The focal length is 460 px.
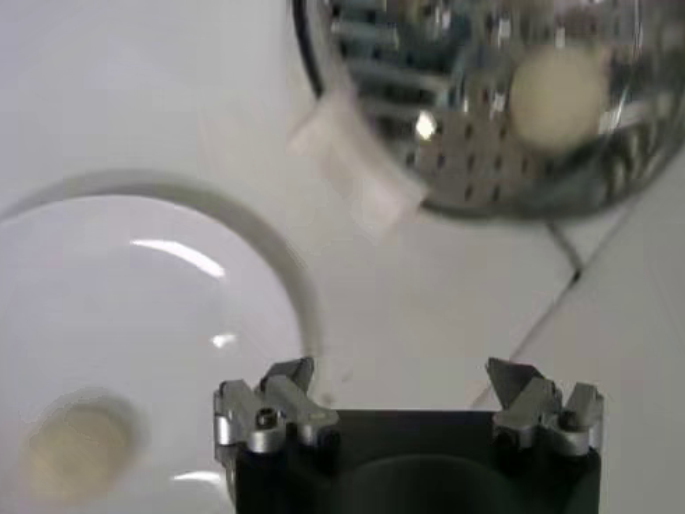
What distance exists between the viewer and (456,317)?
52.1 centimetres

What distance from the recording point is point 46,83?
1.334 ft

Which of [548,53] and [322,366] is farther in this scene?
[322,366]

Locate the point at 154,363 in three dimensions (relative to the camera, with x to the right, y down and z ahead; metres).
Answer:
(-0.179, 0.102, 0.450)

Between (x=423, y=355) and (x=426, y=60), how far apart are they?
32.0 centimetres

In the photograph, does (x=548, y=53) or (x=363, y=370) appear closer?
(x=548, y=53)

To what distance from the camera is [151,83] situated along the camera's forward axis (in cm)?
42.3

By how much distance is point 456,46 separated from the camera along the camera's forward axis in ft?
1.076

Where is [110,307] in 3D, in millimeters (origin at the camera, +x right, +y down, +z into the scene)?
(-210, 47, 434)

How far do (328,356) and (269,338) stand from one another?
70 millimetres

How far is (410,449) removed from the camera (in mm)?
144

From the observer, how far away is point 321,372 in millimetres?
493

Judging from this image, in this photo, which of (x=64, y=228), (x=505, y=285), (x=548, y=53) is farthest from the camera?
(x=505, y=285)

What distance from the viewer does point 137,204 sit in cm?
40.8

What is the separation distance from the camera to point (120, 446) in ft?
1.436

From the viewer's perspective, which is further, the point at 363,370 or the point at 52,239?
the point at 363,370

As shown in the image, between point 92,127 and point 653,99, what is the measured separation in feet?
1.517

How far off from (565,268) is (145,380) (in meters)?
0.485

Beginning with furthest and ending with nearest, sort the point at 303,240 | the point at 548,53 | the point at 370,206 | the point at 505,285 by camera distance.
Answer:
the point at 505,285
the point at 303,240
the point at 548,53
the point at 370,206

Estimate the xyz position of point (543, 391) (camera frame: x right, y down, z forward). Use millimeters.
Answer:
(77, 51, 168)

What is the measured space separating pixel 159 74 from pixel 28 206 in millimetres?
160

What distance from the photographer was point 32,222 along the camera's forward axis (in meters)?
0.396

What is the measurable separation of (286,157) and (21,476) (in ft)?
1.241
